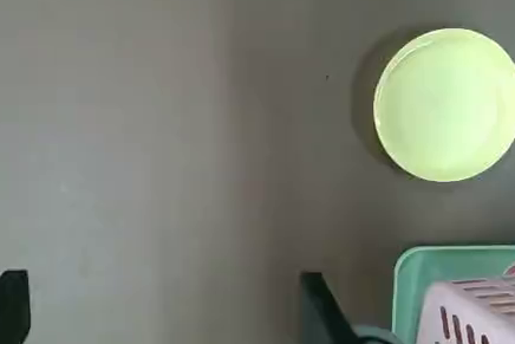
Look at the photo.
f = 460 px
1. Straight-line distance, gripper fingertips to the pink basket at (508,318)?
0.401 metres.
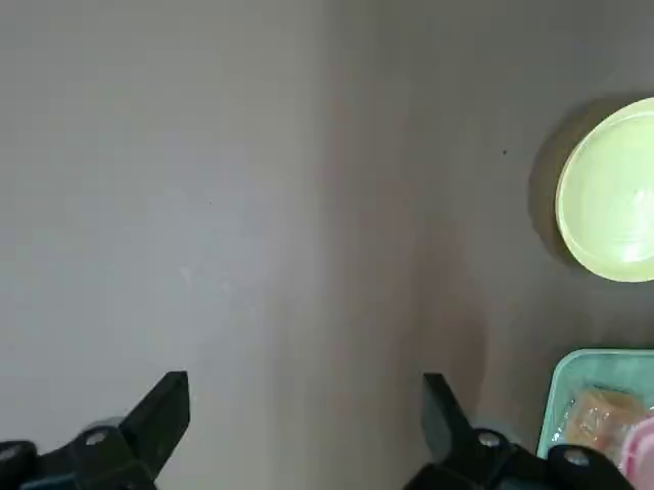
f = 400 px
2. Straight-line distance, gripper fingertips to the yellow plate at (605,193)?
0.405 metres.
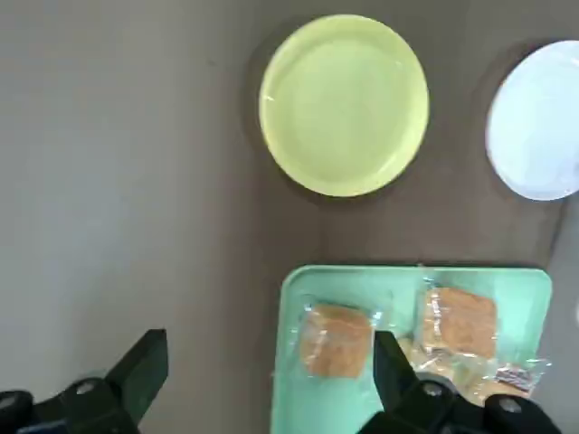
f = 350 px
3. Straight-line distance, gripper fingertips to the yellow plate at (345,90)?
0.306 metres.
